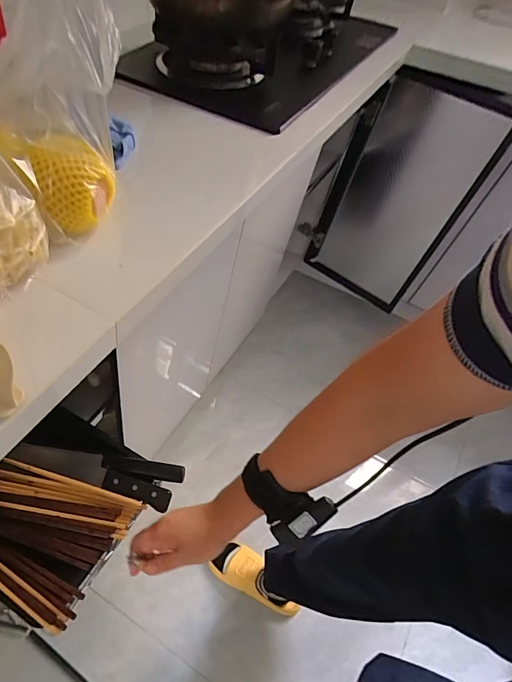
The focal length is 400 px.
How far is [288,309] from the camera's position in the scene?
5.764ft

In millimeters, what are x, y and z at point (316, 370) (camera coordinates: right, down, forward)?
(205, 132, 1599)

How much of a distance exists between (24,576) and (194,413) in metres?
0.925

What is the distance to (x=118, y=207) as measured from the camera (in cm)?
87.7

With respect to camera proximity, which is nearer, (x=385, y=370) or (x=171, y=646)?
(x=385, y=370)

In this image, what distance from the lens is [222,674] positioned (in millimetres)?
841

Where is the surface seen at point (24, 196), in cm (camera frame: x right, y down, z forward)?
(-24.5, -14.9, 41.2)

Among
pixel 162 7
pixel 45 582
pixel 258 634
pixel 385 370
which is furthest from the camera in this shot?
pixel 258 634

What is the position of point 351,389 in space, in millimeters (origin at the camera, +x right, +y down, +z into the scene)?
(80, 49, 386)

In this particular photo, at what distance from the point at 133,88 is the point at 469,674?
151.5 cm

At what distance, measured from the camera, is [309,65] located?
1023 mm

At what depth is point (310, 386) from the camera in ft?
5.089

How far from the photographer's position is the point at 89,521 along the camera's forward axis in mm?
473

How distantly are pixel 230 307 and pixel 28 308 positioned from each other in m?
1.429

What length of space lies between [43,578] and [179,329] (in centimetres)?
141.8

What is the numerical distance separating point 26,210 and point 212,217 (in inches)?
22.93

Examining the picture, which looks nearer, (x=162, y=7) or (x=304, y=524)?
(x=304, y=524)

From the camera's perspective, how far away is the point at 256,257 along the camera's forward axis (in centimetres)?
173.0

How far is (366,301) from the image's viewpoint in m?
1.790

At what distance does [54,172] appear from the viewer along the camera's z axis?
0.464 m

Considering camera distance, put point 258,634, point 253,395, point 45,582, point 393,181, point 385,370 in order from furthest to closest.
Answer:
point 393,181 > point 253,395 > point 258,634 > point 45,582 > point 385,370

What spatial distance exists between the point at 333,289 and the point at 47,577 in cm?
156.9

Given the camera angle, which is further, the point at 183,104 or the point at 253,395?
the point at 253,395
